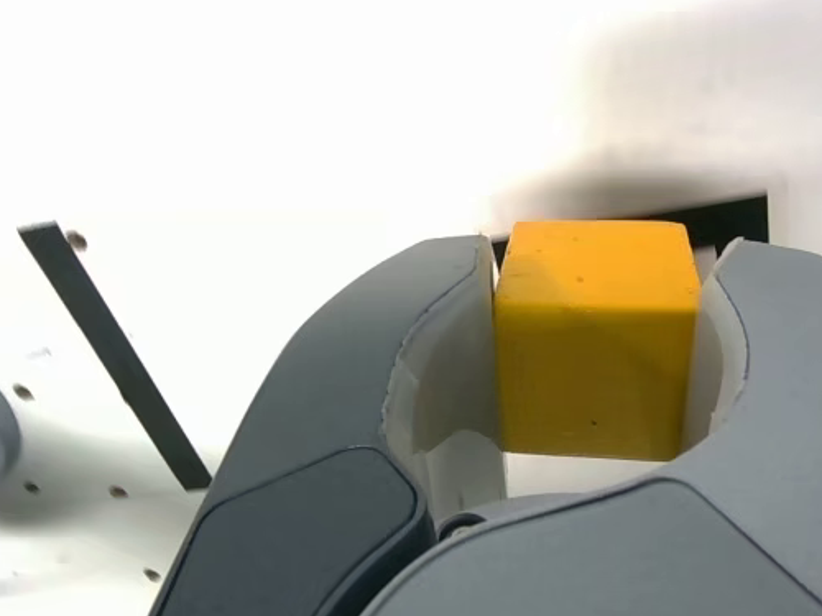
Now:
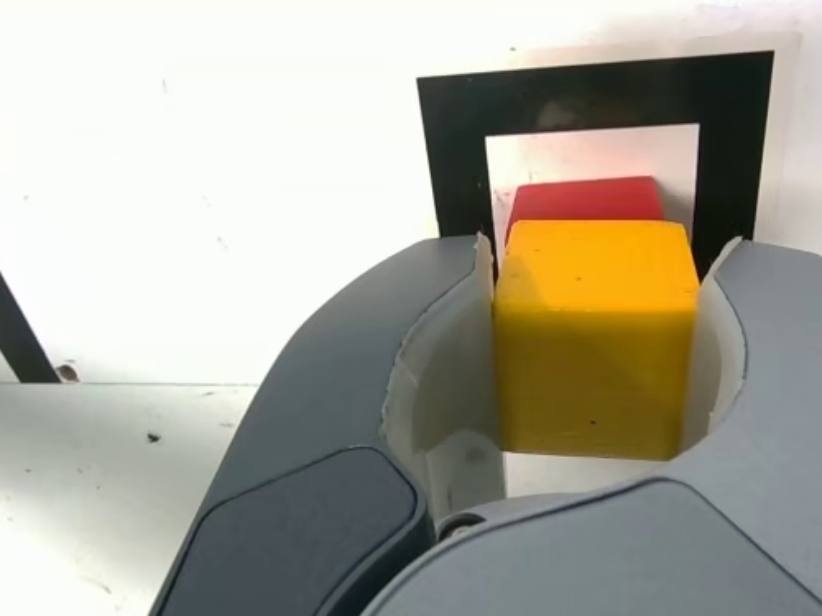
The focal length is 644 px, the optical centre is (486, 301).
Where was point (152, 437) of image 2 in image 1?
hidden
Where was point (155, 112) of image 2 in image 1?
[289, 284]
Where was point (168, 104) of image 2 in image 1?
[299, 277]
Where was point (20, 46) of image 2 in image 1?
[186, 249]
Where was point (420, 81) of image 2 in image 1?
[493, 242]
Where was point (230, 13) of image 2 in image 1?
[344, 211]
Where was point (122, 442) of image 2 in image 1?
hidden
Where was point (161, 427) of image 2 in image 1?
hidden
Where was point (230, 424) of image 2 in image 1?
hidden
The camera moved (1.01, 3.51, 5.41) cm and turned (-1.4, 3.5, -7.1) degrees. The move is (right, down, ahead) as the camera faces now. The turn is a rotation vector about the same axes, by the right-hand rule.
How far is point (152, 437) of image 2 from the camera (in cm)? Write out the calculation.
In image 1: hidden, so can't triangulate
Depth by eye ≈ 27.4 cm
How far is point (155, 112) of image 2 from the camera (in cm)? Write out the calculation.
In image 1: (289, 284)
Lens distortion: small
Corrected for the turn = (289, 284) rotated by (1.4, -3.5, 7.1) degrees = (250, 241)
Disparity in y = 241 - 112 = 129 px
Pixels from centre = 241 - 301 = -60 px
Depth = (focal length × move down - pixels from centre × move ahead) / disparity = (644 × 3.51 - (-60) × 5.41) / 129 = (2260.44 - (-324.6)) / 129 = 2585.04 / 129 = 20.0 cm
